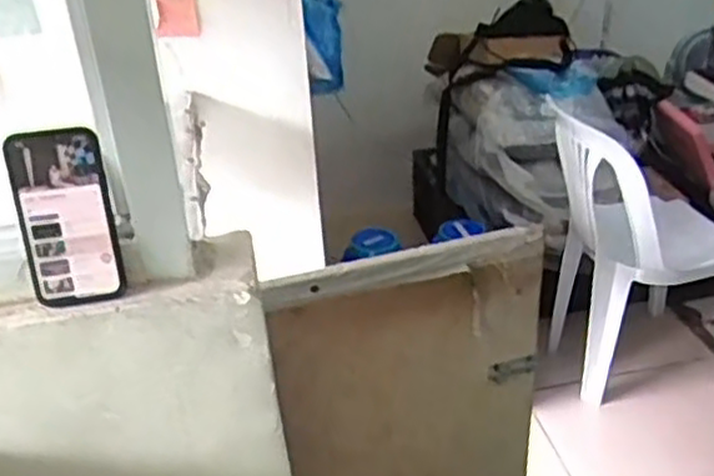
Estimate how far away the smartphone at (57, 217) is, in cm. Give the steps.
Edges: (48, 129), (86, 304)
Actual size parallel to the image plane ~ 15.3 cm
Apparent size = sqrt((86 - 48)**2 + (304 - 129)**2) = 179 px
Focal length ~ 800 px
Distance = focal length * actual size / apparent size = 800 * 15.3 / 179 = 68.4 cm
